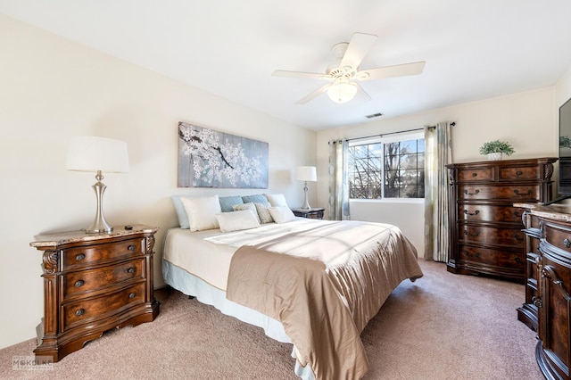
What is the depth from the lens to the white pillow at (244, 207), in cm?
306.1
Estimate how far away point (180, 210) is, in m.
2.732
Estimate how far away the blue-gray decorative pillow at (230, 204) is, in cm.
311.4
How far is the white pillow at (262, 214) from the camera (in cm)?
321.1
